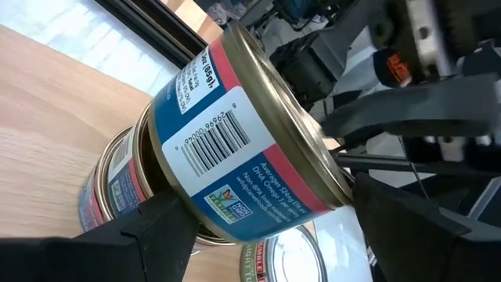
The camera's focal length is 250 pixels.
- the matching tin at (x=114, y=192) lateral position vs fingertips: 7.1 centimeters left
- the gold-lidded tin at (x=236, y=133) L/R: Left
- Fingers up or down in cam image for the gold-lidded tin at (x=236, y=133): Up
